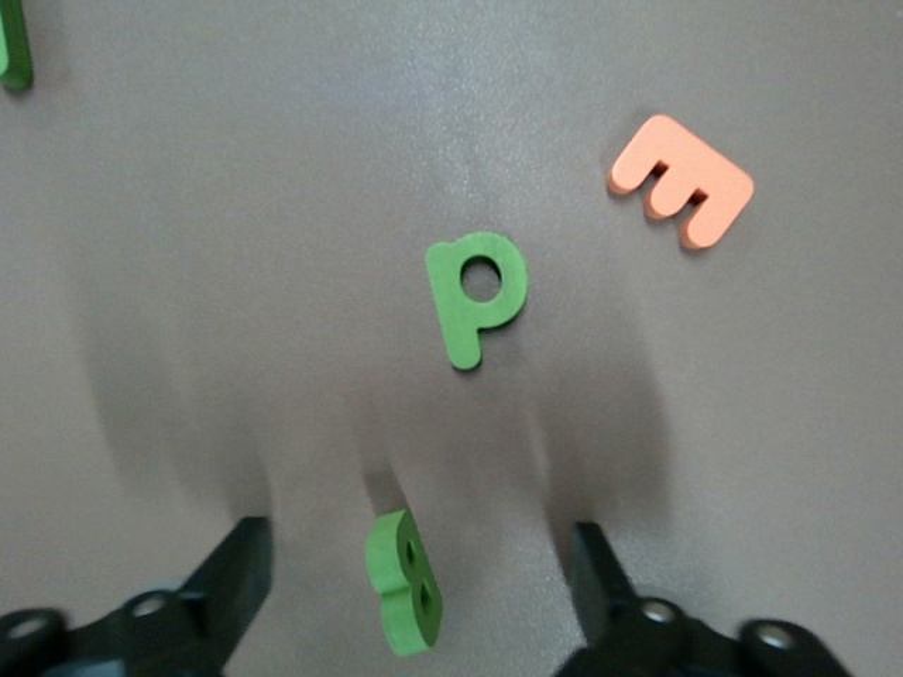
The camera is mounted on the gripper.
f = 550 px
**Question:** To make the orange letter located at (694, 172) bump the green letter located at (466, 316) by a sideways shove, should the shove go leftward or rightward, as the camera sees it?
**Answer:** leftward

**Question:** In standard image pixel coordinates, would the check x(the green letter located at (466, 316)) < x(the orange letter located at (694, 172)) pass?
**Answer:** yes

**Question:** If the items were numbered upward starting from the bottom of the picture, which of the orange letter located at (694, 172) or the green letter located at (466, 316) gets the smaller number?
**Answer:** the green letter

